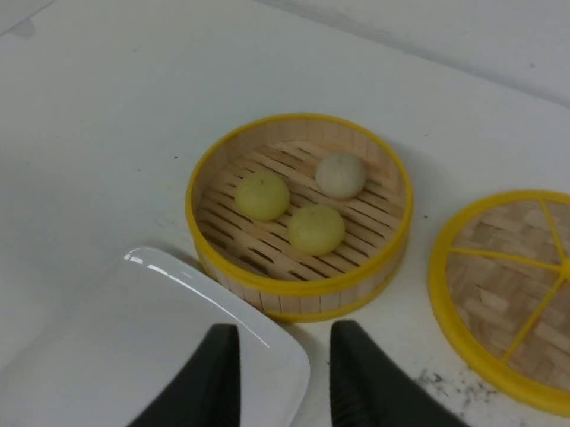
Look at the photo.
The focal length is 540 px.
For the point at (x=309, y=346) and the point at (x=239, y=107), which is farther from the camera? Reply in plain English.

That's the point at (x=239, y=107).

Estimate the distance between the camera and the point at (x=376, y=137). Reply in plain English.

Close to 0.566 m.

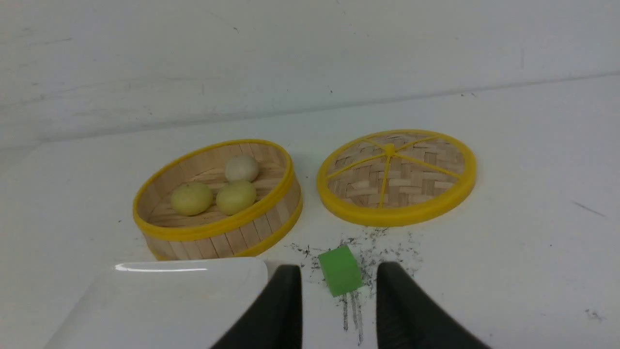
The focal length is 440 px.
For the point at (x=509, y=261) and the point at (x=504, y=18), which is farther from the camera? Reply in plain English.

That's the point at (x=504, y=18).

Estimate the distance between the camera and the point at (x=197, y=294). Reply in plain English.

Close to 0.504 m.

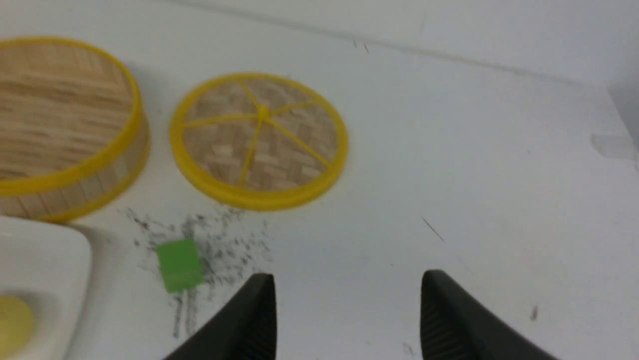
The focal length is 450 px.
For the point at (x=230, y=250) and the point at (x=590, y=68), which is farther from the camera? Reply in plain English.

That's the point at (x=590, y=68).

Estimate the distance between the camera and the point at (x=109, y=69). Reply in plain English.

Close to 0.549 m.

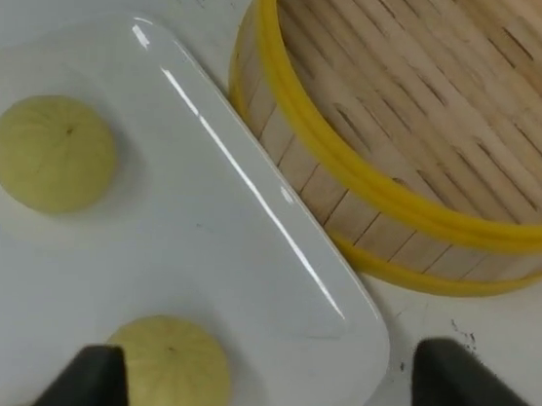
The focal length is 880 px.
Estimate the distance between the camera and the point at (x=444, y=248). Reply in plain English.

Close to 0.409 m.

